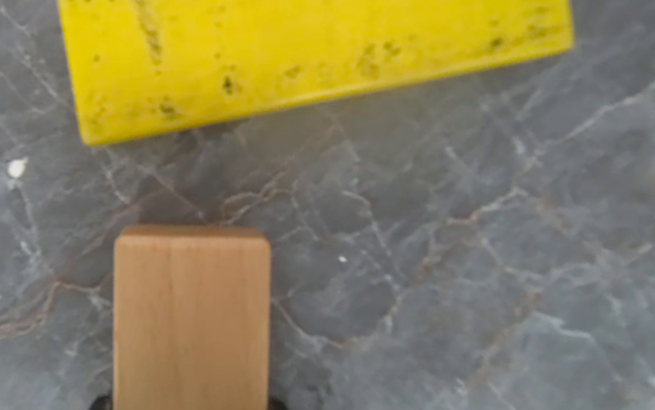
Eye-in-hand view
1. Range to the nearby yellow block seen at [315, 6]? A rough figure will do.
Around 8 centimetres
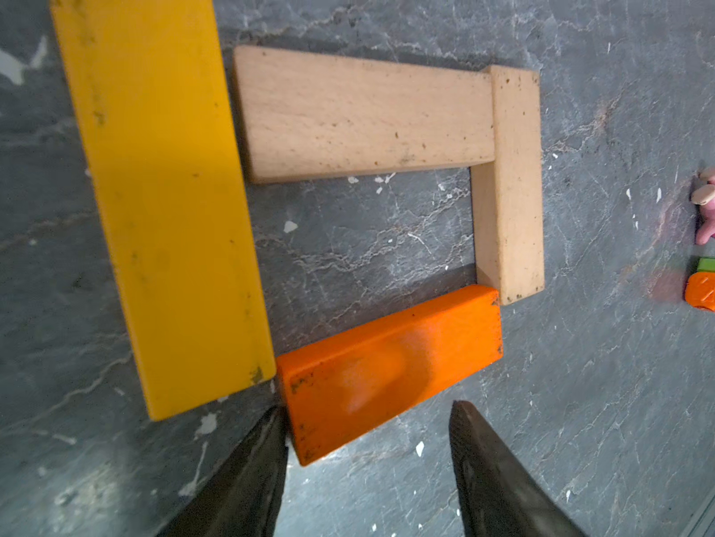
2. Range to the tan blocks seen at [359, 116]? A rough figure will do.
Around 9 centimetres
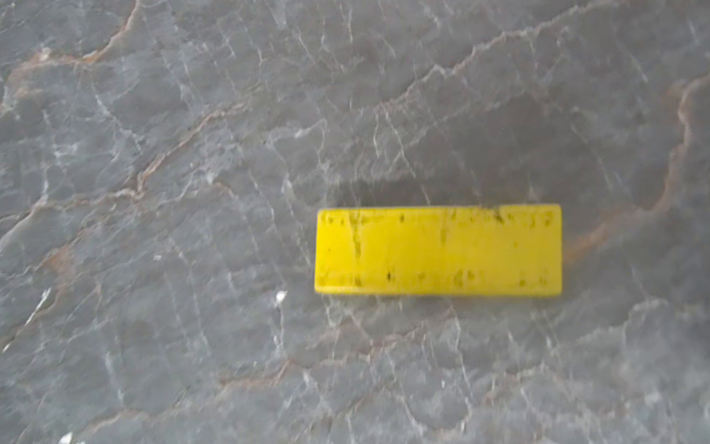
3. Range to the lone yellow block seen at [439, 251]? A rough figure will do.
Around 15 centimetres
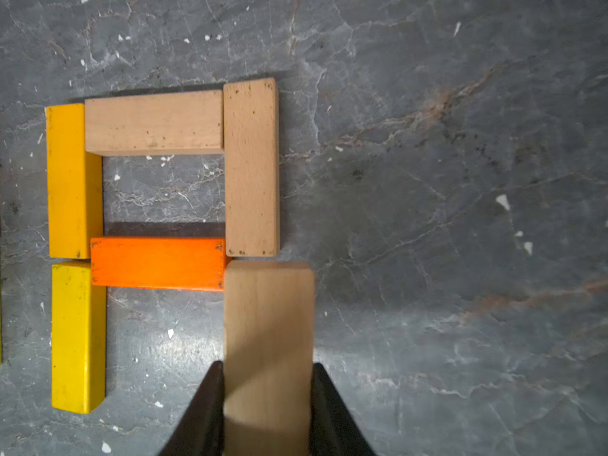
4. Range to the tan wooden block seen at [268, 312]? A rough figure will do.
Around 8 centimetres
